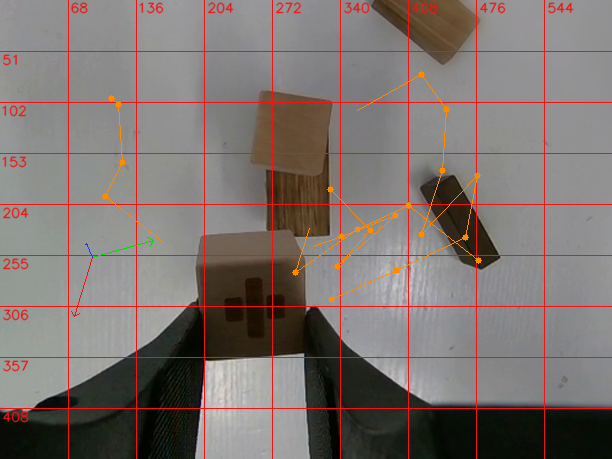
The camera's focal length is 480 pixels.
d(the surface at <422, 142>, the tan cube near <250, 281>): 22.3 cm.
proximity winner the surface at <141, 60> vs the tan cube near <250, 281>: The tan cube near <250, 281>.
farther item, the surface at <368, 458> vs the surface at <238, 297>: The surface at <238, 297>.
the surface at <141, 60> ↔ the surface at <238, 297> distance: 23.2 cm.
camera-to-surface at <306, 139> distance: 19.7 cm.
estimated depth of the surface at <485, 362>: 33.4 cm.
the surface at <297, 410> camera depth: 32.7 cm.
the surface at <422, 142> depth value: 32.1 cm.
